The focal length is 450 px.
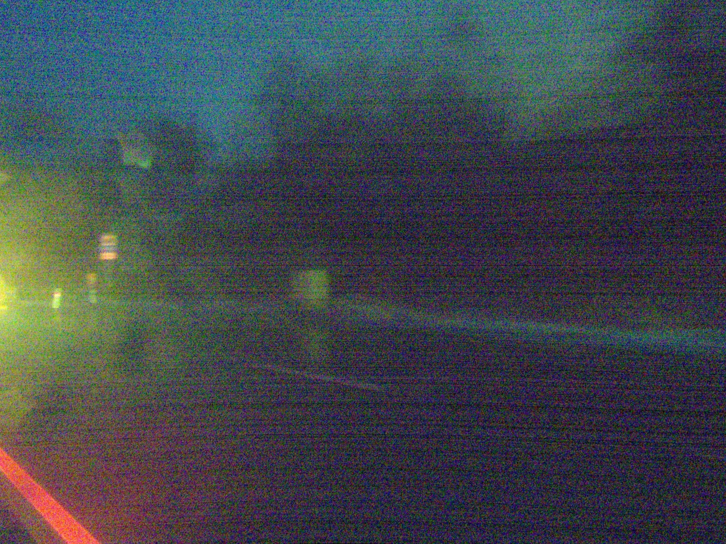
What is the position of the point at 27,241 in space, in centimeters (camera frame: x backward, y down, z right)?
(-3435, -233, -2633)

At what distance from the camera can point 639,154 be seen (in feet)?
40.0

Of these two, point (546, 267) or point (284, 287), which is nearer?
point (546, 267)

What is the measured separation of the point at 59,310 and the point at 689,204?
86.2 ft

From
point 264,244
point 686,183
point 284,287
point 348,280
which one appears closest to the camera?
point 686,183

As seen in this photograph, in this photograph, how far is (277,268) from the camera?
22382 mm

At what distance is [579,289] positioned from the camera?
12528 mm

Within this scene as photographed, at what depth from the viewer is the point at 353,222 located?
18706mm

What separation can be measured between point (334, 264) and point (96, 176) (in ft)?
71.4

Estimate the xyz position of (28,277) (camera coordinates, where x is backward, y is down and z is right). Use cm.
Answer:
(-3137, 35, -2397)

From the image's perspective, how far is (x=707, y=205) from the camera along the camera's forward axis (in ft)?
43.5

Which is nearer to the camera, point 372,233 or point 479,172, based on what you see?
point 479,172

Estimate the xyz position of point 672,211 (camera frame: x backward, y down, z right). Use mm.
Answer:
(-12201, -1524, 8062)

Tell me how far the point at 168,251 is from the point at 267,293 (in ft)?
35.3

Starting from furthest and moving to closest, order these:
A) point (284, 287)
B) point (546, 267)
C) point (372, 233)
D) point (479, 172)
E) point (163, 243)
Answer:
point (163, 243)
point (372, 233)
point (284, 287)
point (479, 172)
point (546, 267)

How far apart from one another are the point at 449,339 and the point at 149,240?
3005 cm

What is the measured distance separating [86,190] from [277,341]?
20205 mm

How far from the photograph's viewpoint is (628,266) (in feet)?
40.6

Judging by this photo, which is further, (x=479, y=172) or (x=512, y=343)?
(x=479, y=172)

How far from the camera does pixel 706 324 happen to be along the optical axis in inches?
397

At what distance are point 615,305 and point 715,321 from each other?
1.94 meters

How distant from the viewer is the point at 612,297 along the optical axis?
38.1ft

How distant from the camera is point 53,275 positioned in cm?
2798
